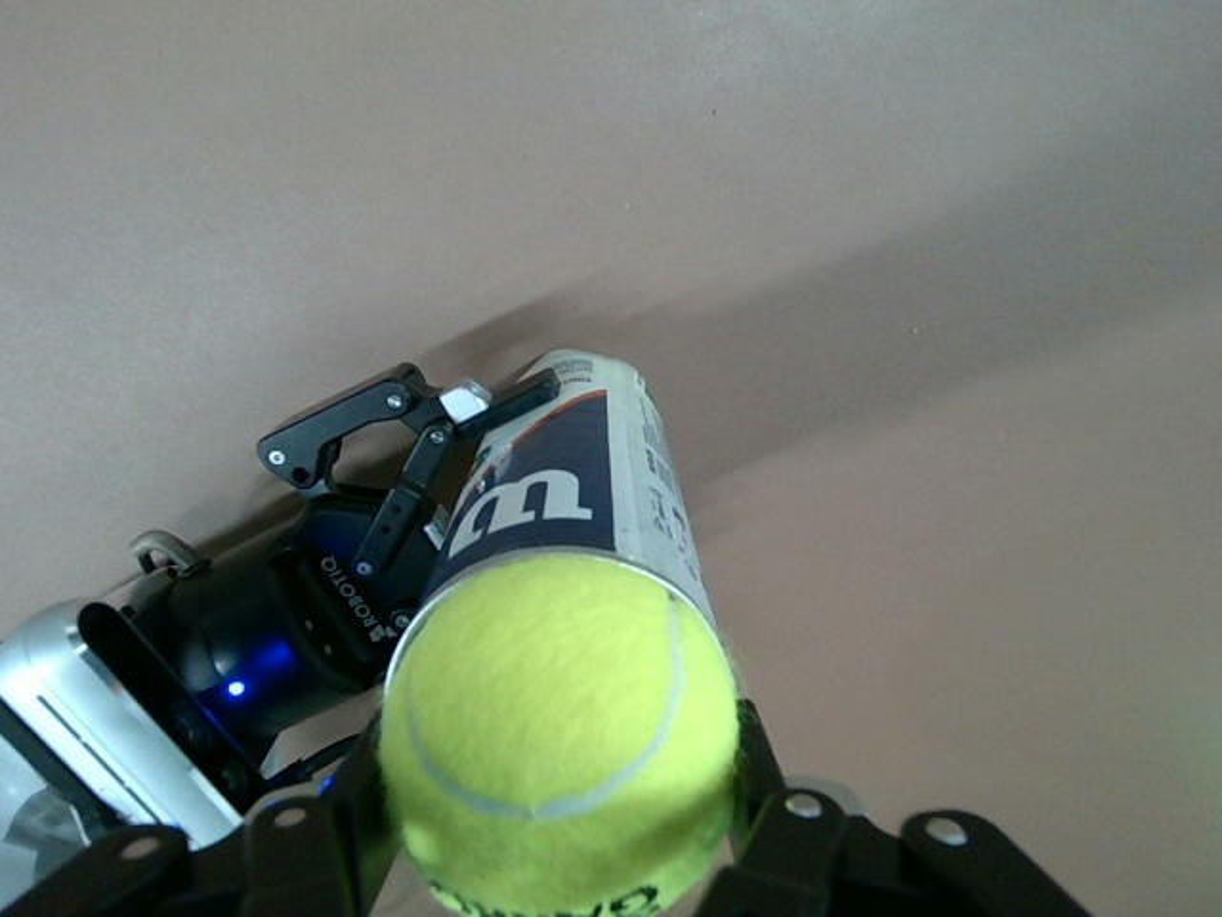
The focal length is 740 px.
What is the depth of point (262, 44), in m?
0.296
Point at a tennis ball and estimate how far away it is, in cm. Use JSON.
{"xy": [558, 746], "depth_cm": 11.3}
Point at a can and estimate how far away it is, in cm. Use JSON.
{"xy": [575, 476], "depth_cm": 18.4}
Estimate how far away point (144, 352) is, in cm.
34.1
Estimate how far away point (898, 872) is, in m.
0.103
